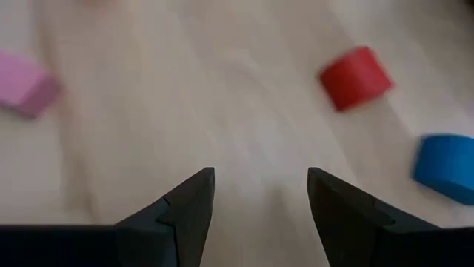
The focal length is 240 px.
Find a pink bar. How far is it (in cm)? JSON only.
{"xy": [27, 81], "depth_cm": 12.4}
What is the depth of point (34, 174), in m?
0.12
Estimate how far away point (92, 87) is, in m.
0.14
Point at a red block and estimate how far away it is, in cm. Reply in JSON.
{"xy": [355, 78], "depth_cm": 13.8}
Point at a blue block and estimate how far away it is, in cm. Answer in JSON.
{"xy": [444, 167], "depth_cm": 13.1}
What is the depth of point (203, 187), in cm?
8.4
